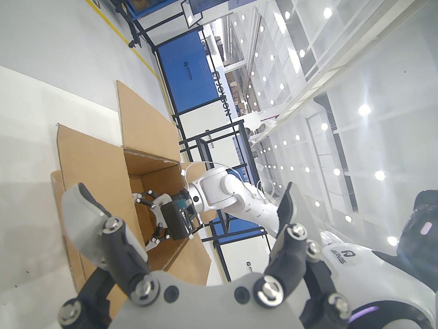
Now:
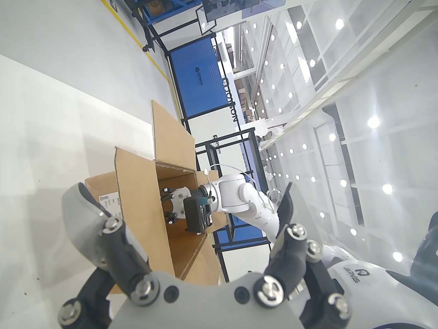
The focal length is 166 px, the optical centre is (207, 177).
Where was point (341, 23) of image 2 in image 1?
[329, 12]
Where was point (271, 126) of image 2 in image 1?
[264, 119]
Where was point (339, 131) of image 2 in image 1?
[331, 120]
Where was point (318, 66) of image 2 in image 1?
[307, 56]
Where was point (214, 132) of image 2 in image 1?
[206, 127]
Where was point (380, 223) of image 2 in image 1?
[374, 209]
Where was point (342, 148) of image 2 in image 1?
[334, 138]
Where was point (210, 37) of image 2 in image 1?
[197, 30]
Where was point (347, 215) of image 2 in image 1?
[342, 203]
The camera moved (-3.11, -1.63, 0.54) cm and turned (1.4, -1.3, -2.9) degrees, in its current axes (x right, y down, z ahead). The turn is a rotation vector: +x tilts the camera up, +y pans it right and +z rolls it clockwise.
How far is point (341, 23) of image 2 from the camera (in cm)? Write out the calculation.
In image 1: (329, 12)
Lens distortion: too large to triangulate
Depth ≈ 304.6 cm
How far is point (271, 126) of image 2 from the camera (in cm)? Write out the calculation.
In image 1: (264, 119)
Lens distortion: small
Without the rotation = (264, 119) rotated by (-1.4, 1.3, 2.9) degrees = (271, 126)
Disparity in x = 271 - 271 = 0 px, too small to triangulate
Depth ≈ 544.6 cm
